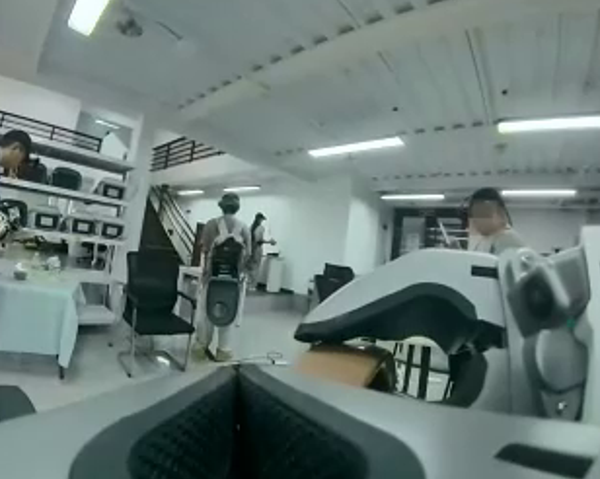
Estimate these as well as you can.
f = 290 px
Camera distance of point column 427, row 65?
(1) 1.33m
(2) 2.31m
(2)
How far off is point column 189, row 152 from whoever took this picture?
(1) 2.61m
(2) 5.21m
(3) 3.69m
(2)
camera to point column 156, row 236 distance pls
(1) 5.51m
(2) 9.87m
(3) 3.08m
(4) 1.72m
(1)
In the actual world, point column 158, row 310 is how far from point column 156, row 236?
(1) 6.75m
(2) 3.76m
(2)
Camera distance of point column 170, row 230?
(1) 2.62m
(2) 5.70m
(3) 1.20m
(2)
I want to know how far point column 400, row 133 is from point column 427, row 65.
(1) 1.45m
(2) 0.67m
(1)
